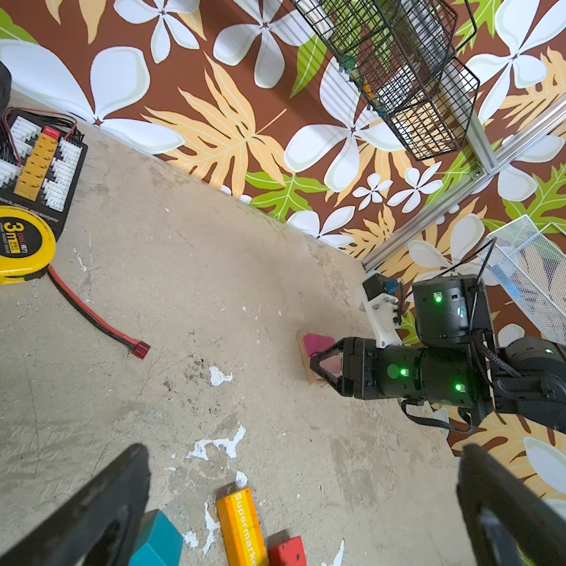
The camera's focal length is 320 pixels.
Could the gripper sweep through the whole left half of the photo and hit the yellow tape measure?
Yes.
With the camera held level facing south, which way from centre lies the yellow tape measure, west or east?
East.
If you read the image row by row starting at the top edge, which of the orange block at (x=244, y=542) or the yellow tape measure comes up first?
The yellow tape measure.
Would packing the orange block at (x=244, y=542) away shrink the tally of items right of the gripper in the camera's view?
No.
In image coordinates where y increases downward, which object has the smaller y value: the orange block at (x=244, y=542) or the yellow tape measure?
The yellow tape measure.
